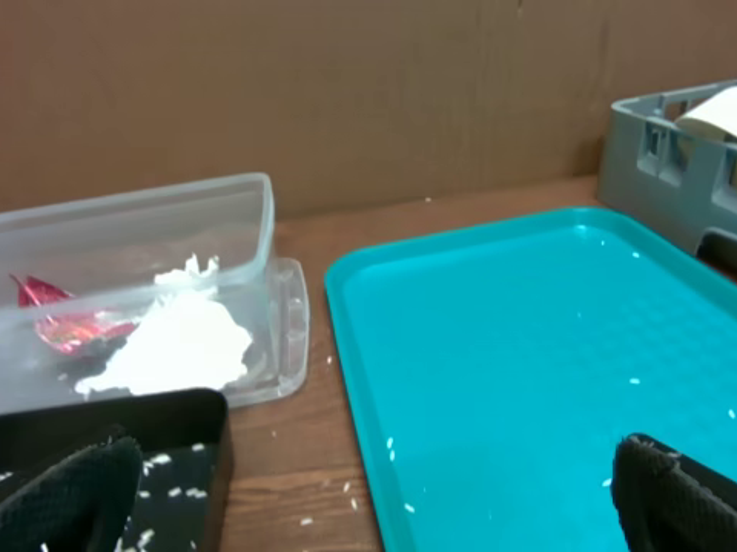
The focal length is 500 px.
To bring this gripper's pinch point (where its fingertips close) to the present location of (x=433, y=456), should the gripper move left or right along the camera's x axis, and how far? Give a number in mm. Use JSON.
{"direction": "right", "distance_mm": 38}

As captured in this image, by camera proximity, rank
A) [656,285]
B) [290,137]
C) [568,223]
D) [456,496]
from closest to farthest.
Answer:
[456,496]
[656,285]
[568,223]
[290,137]

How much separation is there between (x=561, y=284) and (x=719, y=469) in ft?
0.62

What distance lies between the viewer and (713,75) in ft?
1.88

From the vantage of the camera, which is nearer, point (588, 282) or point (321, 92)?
point (588, 282)

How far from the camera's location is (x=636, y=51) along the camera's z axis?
55.1 centimetres

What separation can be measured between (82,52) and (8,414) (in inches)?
15.00

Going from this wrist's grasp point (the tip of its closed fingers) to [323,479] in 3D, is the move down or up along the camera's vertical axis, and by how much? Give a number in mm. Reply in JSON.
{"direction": "down", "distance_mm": 85}

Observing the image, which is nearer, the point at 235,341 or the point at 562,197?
the point at 235,341

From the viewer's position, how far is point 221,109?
1.802 ft

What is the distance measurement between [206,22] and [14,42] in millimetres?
192

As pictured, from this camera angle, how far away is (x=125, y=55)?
0.52 metres

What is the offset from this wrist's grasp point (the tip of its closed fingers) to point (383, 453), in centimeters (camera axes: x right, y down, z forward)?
(0.8, 7.2, 20.1)

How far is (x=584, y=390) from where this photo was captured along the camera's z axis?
12.49 inches

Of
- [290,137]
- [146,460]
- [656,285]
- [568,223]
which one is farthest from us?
[290,137]

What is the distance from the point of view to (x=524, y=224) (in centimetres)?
49.9

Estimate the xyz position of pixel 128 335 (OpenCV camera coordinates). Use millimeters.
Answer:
(-151, 37, 315)

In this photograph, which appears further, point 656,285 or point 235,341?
point 656,285

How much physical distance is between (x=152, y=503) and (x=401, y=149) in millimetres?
441

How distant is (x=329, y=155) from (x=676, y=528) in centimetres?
54.6

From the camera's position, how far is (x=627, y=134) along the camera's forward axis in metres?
0.49

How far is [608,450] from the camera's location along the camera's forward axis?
27.8cm

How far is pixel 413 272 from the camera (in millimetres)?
467

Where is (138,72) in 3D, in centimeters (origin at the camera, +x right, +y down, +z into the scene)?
(-24.0, -21.3, 52.4)

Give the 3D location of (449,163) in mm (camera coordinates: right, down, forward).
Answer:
(97, -136, 600)

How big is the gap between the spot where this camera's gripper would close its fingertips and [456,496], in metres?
0.20

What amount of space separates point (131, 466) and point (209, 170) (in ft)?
1.75
